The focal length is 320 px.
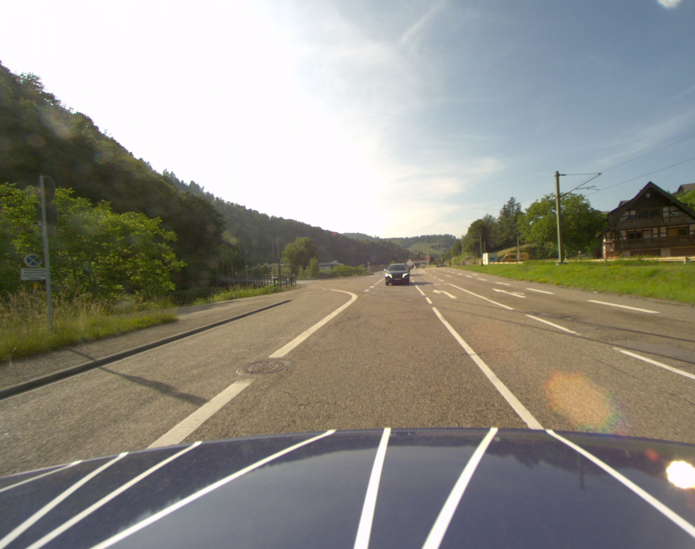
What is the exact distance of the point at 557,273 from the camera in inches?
778

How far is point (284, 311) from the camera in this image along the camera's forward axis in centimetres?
1283

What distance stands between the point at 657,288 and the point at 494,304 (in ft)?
21.7

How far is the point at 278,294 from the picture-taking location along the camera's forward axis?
21.2 m

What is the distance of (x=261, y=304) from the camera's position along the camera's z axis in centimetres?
1499

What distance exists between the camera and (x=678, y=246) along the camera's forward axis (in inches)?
1192

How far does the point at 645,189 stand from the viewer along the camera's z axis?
109 ft

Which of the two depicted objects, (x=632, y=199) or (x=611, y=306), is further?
(x=632, y=199)

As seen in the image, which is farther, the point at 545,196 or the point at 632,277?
the point at 545,196

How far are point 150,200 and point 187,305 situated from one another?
7798cm

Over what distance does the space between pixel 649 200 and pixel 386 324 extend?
45.5 meters

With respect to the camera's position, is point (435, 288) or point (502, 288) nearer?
point (502, 288)

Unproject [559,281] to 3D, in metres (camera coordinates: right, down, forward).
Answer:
(12.55, 0.42, 17.00)

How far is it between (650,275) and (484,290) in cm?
736

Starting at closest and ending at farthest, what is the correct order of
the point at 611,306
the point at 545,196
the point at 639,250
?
the point at 611,306
the point at 639,250
the point at 545,196

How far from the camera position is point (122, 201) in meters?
73.4

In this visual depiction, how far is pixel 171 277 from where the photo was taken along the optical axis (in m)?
21.6

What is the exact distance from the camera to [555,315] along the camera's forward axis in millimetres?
8702

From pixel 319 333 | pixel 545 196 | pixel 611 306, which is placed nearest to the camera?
pixel 319 333

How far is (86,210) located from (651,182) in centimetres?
5246

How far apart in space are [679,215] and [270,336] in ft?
155

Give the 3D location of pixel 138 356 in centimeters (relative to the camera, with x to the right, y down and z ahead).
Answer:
(-402, 161, 685)

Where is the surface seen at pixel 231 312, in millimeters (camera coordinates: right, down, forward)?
(-4302, 1461, 12826)
